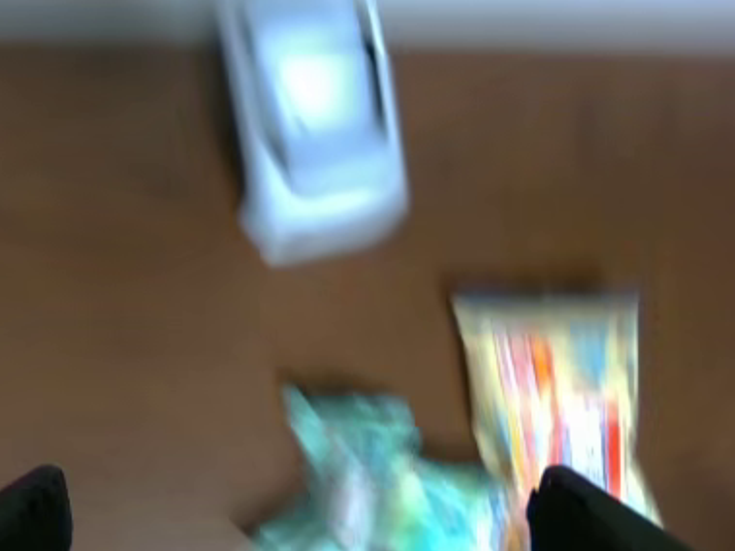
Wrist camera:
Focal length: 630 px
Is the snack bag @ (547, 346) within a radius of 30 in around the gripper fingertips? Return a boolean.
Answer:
True
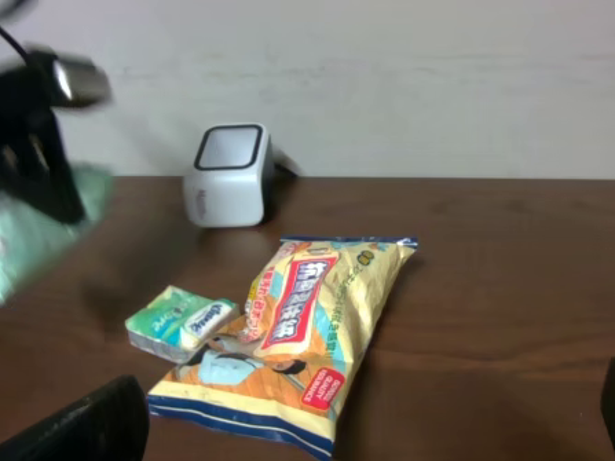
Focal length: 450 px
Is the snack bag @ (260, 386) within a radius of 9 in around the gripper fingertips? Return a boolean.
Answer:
True
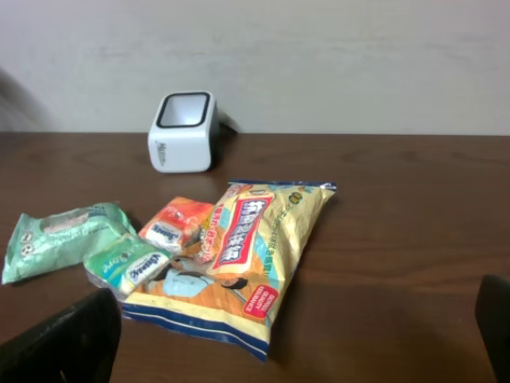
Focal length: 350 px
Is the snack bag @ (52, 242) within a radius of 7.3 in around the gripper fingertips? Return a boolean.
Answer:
False
